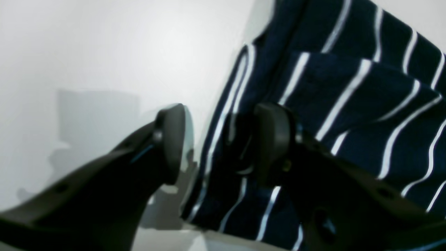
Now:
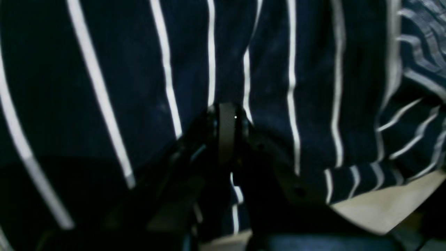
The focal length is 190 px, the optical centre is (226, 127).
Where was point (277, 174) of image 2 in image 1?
on the gripper
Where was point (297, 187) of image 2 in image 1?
on the gripper
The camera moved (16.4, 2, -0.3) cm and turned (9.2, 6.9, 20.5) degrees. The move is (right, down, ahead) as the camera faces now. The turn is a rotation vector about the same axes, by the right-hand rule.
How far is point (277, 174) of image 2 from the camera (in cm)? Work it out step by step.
Same point in image 1: it moves with the camera, so can't triangulate
Depth by eye ≈ 7.2 cm
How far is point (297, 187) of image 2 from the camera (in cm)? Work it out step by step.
Same point in image 1: it moves with the camera, so can't triangulate
Depth by eye ≈ 6.6 cm
